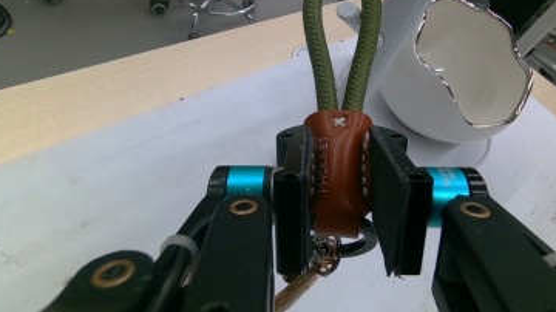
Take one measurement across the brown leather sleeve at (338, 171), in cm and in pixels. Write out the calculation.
Real size ≈ 3.7 cm
Edge pixels: (338, 110), (338, 235)
Size in pixels = 235 − 110 = 125 px
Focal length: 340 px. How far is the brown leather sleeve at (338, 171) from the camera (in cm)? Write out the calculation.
Distance = focal length × real size / size in pixels = 340 × 3.7 / 125 = 10.1 cm
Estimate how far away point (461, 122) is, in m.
0.257
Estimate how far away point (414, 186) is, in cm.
7.3
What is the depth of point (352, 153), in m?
0.095
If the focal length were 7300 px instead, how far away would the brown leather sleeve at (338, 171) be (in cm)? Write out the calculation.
Distance = focal length × real size / size in pixels = 7300 × 3.7 / 125 = 216.1 cm
